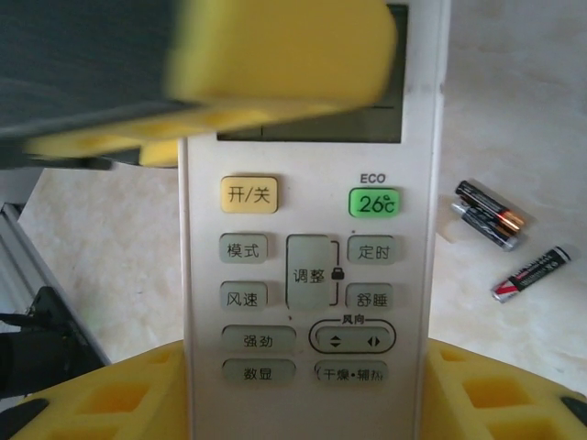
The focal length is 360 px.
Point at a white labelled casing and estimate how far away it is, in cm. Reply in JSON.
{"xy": [316, 174], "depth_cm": 7.2}
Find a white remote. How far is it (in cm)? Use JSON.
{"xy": [308, 214], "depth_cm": 7.3}
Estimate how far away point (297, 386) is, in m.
0.077
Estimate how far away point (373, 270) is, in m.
0.074
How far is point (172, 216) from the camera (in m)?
0.363
